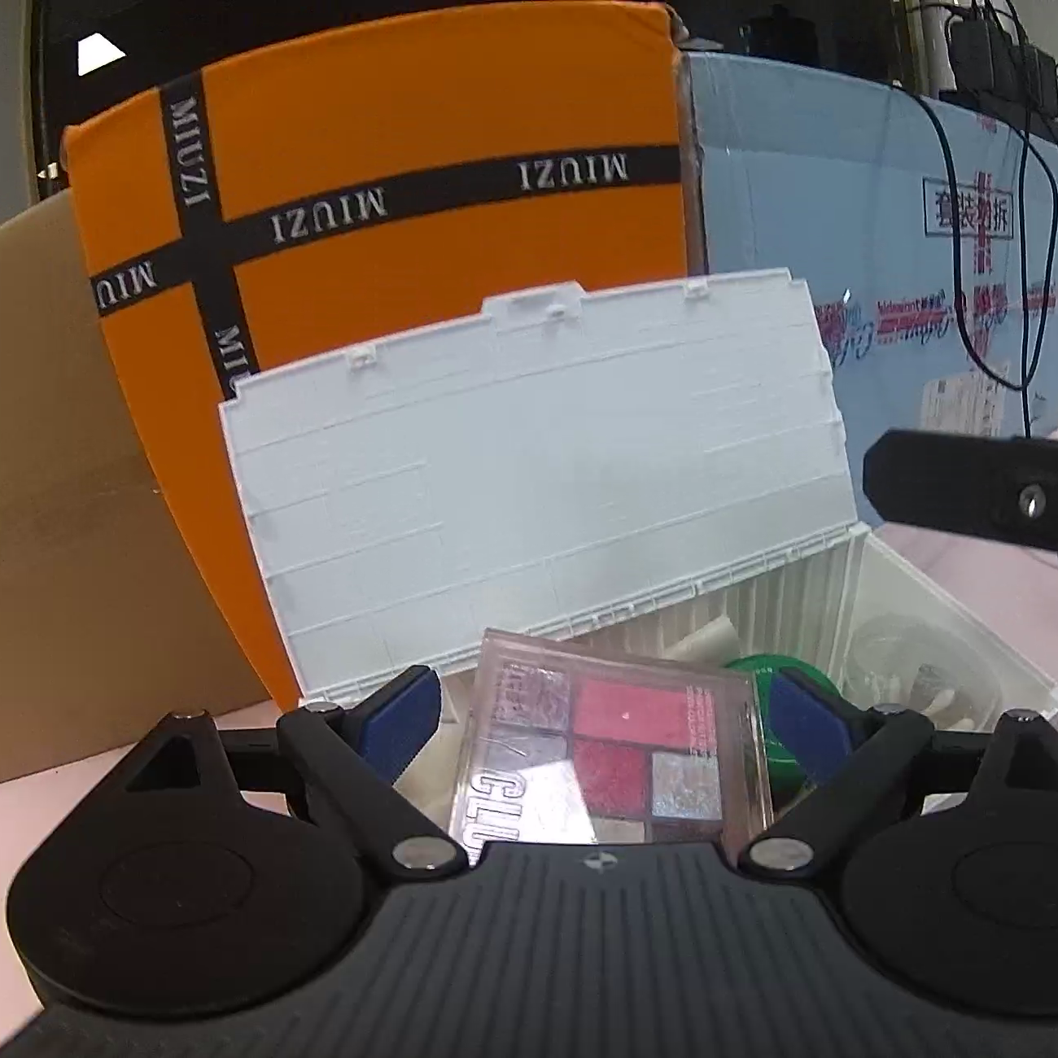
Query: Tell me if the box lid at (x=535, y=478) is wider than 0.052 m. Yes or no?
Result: Yes
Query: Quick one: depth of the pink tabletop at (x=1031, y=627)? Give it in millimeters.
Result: Depth: 283 mm.
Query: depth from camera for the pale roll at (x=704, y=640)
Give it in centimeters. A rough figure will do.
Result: Roughly 20 cm from the viewpoint.
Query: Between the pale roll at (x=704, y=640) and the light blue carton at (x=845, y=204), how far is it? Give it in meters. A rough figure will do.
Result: Roughly 0.23 m in a straight line.
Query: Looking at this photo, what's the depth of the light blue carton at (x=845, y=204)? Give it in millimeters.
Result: 261 mm.
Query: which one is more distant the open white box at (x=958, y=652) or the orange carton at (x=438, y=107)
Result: Probably the open white box.
